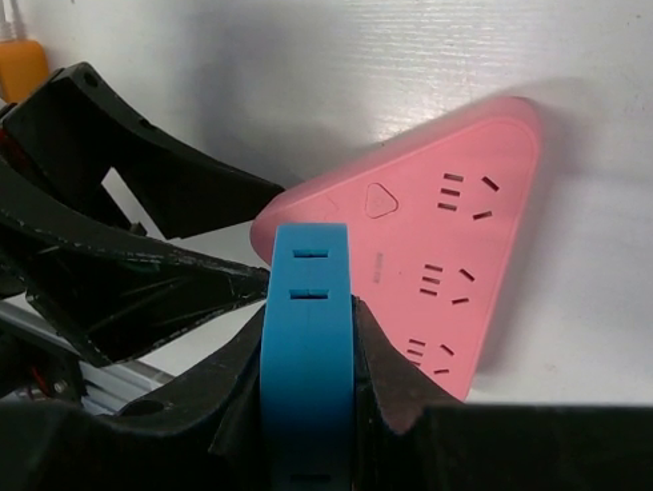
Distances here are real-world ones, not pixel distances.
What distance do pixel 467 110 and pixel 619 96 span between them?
58 mm

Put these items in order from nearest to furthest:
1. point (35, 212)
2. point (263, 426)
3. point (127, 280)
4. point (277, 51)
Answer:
point (263, 426), point (35, 212), point (127, 280), point (277, 51)

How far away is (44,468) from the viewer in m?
0.032

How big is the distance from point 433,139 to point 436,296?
0.070 metres

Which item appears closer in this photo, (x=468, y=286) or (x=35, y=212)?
(x=35, y=212)

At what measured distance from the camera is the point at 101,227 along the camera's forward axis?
20.8cm

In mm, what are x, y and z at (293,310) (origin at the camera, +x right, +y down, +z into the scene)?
(-6, 12, 98)

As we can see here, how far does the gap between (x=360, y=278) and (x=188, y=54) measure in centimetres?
15.8

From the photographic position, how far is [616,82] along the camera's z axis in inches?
7.52

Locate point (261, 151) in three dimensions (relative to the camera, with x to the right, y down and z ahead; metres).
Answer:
(-0.036, -0.052, 0.290)

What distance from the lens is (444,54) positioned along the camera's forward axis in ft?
0.716

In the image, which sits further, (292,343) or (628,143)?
(628,143)

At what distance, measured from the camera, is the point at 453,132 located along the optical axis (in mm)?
196

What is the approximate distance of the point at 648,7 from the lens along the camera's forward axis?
0.581 feet

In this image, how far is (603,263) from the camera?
22.1 cm

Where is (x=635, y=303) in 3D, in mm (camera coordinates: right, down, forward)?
(132, 25, 221)

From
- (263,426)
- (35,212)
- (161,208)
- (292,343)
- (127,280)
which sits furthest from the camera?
(161,208)

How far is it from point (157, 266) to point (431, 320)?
0.398 feet

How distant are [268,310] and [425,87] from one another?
0.163 m

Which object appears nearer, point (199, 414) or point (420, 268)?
point (199, 414)

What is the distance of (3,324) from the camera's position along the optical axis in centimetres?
53.6

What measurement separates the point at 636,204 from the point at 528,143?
0.057m

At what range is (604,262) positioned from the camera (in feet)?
0.723
